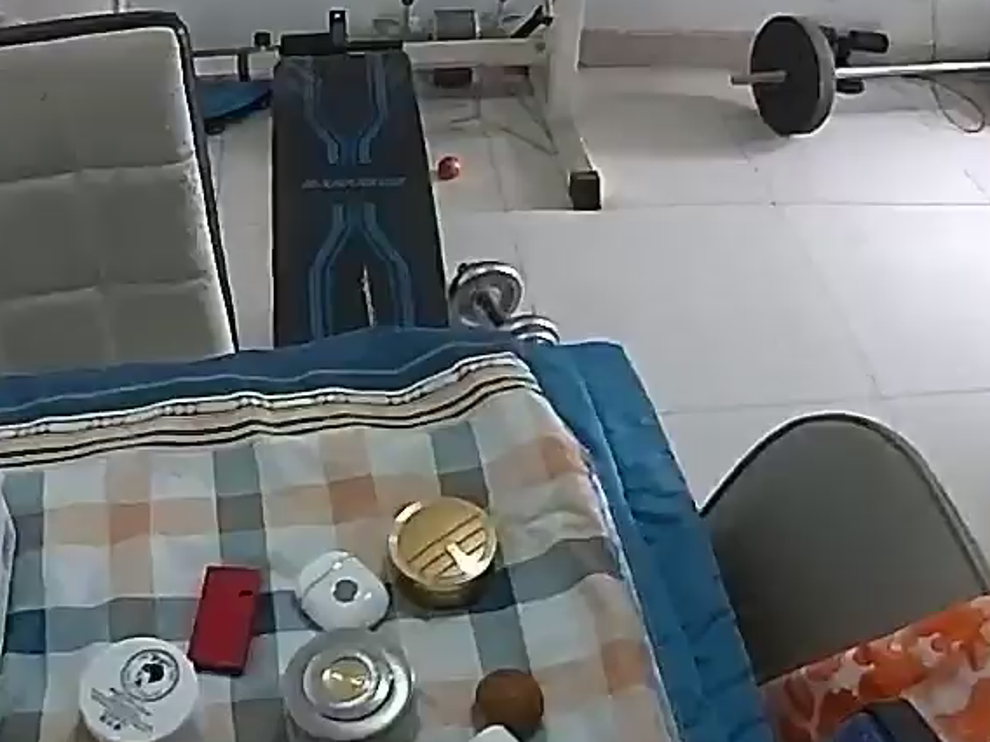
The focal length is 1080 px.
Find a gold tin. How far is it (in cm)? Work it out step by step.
Location: (440, 553)
Endpoints: (388, 555), (501, 549)
Apparent size = √((501 - 388)² + (555 - 549)²) = 113 px
Physical size ≈ 6.8 cm
Distance = focal length · physical size / apparent size = 1080 · 6.8 / 113 = 65.0 cm
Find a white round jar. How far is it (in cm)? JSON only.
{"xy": [140, 701], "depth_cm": 55.6}
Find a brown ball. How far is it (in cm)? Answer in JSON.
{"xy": [509, 701], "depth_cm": 57.1}
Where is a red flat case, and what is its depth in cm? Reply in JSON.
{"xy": [227, 617], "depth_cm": 62.0}
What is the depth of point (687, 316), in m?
1.888
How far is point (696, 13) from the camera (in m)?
2.476
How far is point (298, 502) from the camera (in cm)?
67.6
